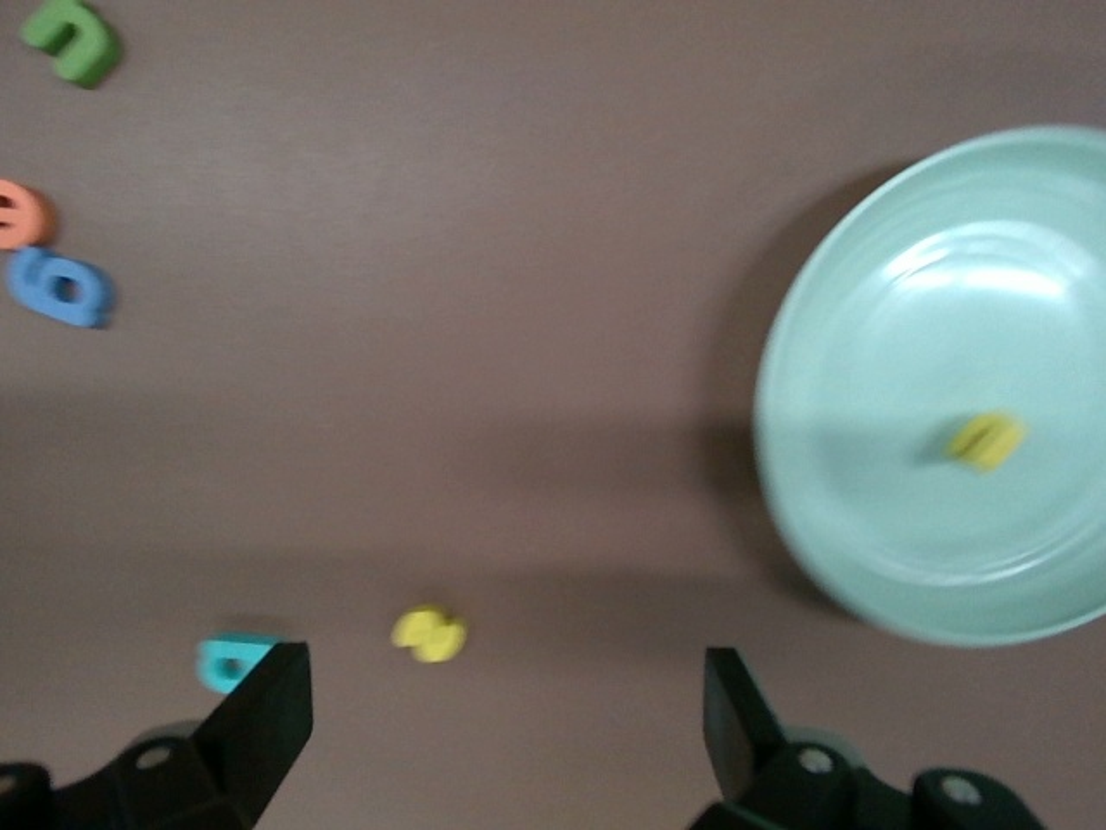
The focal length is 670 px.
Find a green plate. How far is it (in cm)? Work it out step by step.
Position in the image: (866, 348)
Edges: (929, 158), (929, 642)
Size in the image = 642 - 158 = 484 px
True size ≈ 18.9 cm
Distance from the camera = focal length · true size / size in the image = 670 · 18.9 / 484 = 26.2 cm
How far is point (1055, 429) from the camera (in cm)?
27.9
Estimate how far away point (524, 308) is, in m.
0.27
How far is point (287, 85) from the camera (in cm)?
25.3
